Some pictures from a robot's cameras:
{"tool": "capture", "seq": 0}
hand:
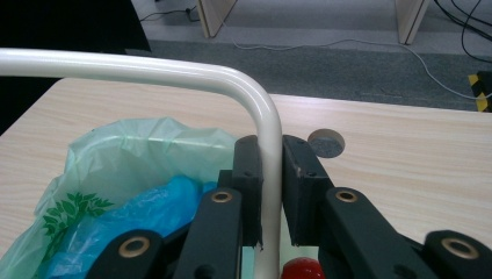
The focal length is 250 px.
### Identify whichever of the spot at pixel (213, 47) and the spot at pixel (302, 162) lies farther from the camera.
The spot at pixel (213, 47)

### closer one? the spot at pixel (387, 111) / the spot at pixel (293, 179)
The spot at pixel (293, 179)

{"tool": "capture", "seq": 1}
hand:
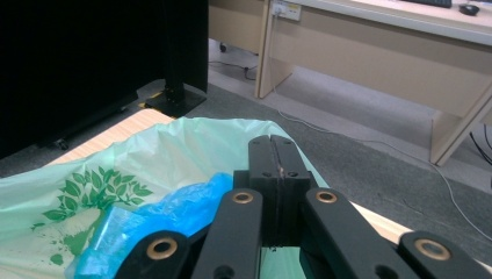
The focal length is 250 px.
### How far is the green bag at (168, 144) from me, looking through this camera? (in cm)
19.6 cm

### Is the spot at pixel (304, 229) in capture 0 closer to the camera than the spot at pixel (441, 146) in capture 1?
Yes

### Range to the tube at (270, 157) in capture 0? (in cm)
9.3 cm

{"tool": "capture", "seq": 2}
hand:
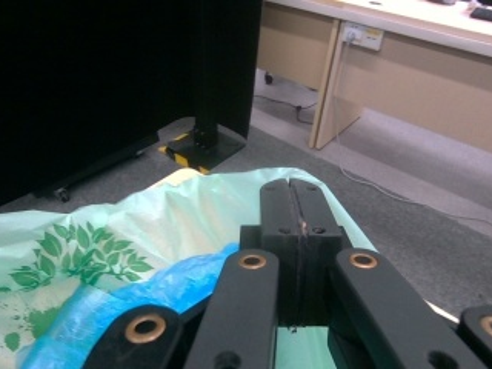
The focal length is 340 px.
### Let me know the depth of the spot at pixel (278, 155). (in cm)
175.3 cm

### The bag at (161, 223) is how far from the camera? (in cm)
19.4 cm

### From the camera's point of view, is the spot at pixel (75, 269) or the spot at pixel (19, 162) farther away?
The spot at pixel (19, 162)

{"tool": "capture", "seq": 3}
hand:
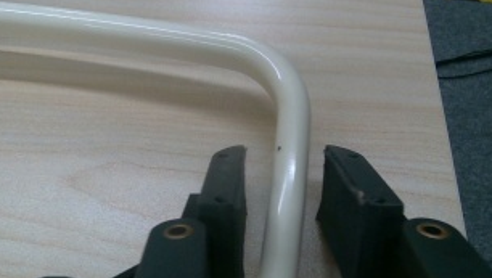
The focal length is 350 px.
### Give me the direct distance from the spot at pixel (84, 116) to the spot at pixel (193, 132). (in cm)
4.2 cm

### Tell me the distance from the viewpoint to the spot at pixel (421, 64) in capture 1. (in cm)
124.3 cm

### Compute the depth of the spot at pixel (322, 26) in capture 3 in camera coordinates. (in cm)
15.0 cm

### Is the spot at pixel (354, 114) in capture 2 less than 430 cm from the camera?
Yes

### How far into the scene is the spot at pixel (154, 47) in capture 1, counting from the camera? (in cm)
150.0 cm

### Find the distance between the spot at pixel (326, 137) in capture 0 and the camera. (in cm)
35.7 cm

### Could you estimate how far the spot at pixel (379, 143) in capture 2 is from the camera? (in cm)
190.8 cm

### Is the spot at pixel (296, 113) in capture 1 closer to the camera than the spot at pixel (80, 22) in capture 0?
No

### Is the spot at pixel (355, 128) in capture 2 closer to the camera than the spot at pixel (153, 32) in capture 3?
No

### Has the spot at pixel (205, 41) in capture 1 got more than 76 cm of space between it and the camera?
Yes

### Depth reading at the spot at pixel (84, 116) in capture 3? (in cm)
13.1 cm

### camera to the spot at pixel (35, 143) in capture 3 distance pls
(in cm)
12.6 cm

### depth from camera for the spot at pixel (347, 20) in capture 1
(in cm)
130.9 cm

